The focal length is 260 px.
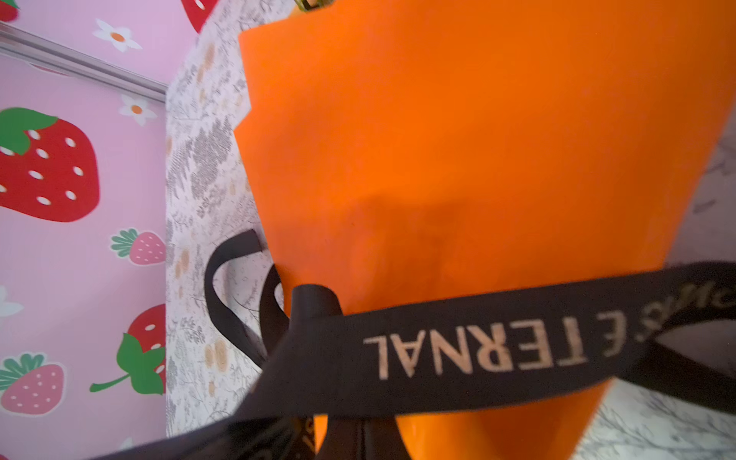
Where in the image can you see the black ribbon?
(458, 358)

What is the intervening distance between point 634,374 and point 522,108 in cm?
10.3

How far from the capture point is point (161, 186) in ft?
1.889

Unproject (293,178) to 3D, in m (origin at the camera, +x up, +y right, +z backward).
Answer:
(0.032, -0.053, -0.194)

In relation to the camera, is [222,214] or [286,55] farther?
[222,214]

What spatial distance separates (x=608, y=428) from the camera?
4.05 inches

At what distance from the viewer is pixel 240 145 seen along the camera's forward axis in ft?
0.757

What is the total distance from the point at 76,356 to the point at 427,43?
681 mm

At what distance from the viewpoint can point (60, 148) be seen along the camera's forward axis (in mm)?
468

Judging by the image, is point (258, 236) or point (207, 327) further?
point (207, 327)

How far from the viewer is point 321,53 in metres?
0.162

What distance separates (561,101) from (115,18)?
65.9 centimetres

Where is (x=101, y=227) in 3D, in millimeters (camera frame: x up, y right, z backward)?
(-6, -500, -491)

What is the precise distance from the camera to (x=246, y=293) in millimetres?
294

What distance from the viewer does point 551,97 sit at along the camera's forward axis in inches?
3.59

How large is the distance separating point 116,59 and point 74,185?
0.797 feet

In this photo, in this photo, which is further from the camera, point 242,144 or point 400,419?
point 242,144

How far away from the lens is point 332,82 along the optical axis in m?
0.160
